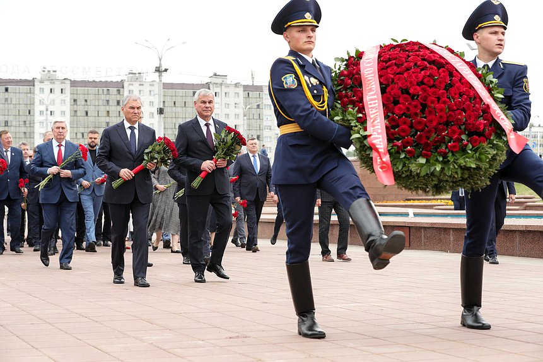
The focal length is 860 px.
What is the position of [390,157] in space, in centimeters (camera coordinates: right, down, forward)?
(73, -14, 526)

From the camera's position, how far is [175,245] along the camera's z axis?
1522cm

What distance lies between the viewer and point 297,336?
18.7 feet

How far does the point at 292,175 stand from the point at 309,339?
3.54 feet

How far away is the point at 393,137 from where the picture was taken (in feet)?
17.3

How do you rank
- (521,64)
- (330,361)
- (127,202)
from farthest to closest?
(127,202) → (521,64) → (330,361)

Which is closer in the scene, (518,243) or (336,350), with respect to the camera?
(336,350)

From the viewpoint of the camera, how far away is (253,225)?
15.7 m

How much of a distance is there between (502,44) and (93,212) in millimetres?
10784

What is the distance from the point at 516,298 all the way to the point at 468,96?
10.3 ft

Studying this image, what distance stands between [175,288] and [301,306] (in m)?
3.40

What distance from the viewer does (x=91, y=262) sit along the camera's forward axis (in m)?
12.8

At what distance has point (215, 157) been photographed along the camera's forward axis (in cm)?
946

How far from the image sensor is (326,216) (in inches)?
508

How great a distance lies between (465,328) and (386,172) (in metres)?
1.49

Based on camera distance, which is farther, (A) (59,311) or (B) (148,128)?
(B) (148,128)

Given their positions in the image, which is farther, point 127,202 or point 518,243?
point 518,243

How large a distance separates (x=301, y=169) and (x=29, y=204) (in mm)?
11857

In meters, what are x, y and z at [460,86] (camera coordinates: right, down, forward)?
(1.16, -0.58, 5.31)

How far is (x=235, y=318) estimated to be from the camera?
6570 mm

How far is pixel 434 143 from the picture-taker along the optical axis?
5.21 meters

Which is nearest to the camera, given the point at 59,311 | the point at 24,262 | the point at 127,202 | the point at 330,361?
the point at 330,361

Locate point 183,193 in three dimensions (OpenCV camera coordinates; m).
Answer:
(-1.18, 0.17, 11.64)
